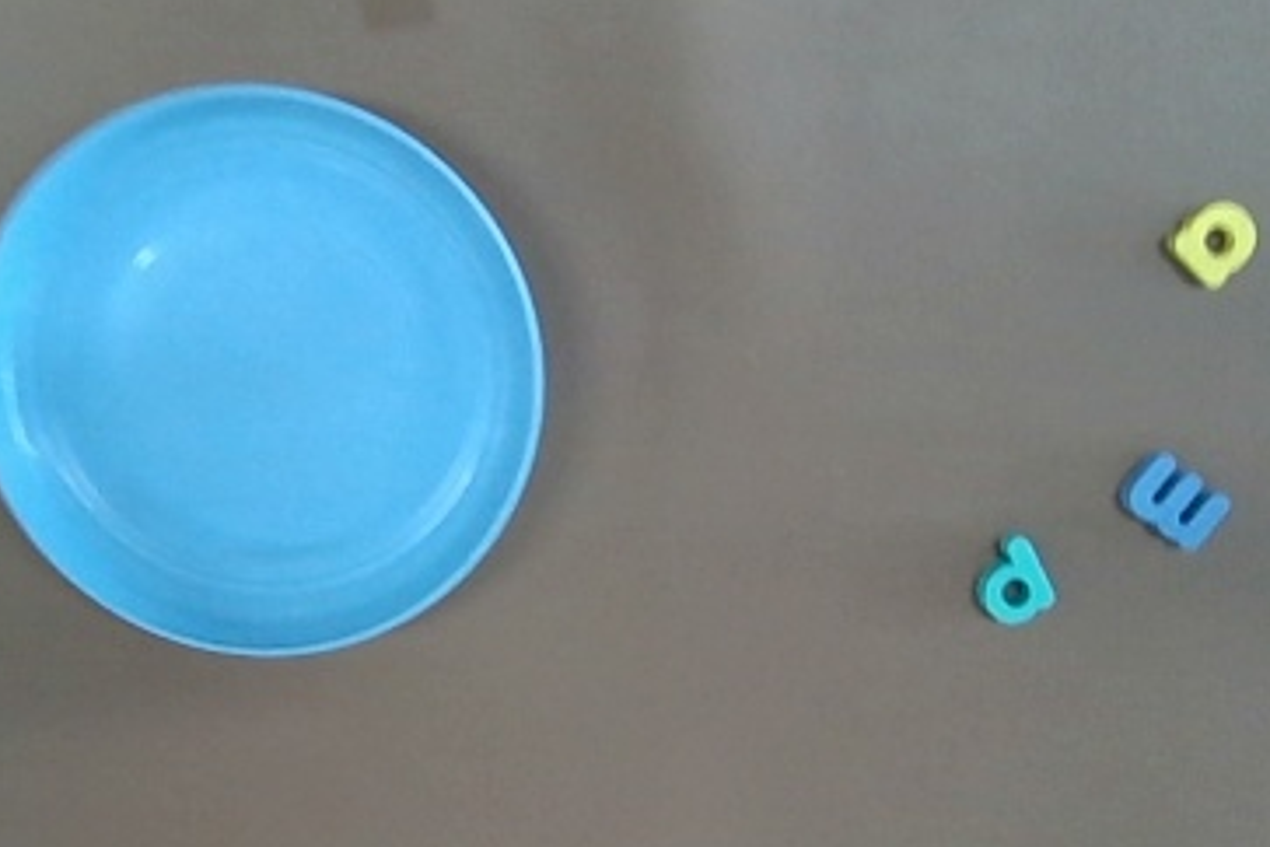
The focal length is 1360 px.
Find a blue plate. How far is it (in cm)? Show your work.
Location: (257, 337)
Endpoints: (255, 85), (255, 652)
Size in the image = 652 - 85 = 567 px
Real size ~ 19.8 cm
Distance from the camera = focal length * real size / size in the image = 1360 * 19.8 / 567 = 47.5 cm
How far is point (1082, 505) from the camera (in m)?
0.51
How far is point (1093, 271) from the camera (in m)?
0.48
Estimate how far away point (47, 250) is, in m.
0.47
